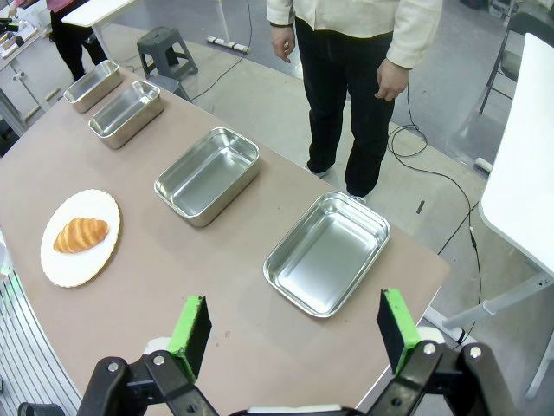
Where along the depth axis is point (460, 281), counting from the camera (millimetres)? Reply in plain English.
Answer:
The estimated depth of point (460, 281) from the camera is 1290 mm.
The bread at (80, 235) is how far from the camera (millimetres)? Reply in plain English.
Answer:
The z-distance from the camera to the bread at (80, 235) is 519 mm.
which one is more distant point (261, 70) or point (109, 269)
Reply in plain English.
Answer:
Given point (261, 70) and point (109, 269), the farther one from the lens is point (261, 70).
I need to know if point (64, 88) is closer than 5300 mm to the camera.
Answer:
yes
